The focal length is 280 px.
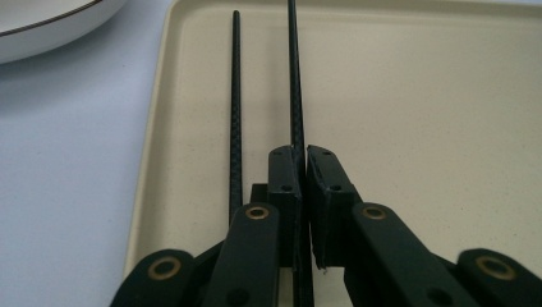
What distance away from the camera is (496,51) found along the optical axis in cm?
20.0

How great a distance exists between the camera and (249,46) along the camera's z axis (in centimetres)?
17.0

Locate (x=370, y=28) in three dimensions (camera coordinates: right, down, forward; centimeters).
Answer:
(7.1, -9.0, 19.8)

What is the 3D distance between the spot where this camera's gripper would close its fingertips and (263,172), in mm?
14

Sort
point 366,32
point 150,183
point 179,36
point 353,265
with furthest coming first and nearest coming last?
point 366,32
point 179,36
point 150,183
point 353,265

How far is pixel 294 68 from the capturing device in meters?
0.130

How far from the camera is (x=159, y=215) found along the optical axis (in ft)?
0.339

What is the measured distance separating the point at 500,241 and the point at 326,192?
96mm

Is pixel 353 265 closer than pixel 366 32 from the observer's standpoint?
Yes

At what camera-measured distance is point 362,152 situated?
13.4 centimetres

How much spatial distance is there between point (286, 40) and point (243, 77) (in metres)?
0.046

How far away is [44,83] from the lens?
0.455 ft

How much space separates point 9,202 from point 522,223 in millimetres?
212

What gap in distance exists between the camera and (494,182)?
0.133m

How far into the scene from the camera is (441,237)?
11.4 centimetres

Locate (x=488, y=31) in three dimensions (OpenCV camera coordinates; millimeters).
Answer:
(171, -96, 216)

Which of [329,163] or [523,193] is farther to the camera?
[523,193]

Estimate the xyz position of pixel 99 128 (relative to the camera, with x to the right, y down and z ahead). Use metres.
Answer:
(-0.080, -0.012, 0.128)

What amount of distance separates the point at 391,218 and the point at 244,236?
0.118 feet

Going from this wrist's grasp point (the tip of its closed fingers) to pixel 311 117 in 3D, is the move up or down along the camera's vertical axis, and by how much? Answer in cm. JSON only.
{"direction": "up", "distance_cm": 2.6}

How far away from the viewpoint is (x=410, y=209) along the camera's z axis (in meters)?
0.119

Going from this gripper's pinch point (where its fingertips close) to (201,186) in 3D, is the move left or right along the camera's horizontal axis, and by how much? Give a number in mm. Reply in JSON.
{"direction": "left", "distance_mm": 38}

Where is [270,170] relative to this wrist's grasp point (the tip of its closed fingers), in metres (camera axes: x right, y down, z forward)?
(-0.010, -0.002, -0.028)

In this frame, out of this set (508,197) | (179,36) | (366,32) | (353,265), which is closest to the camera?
(353,265)

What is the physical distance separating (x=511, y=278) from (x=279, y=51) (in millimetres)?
152
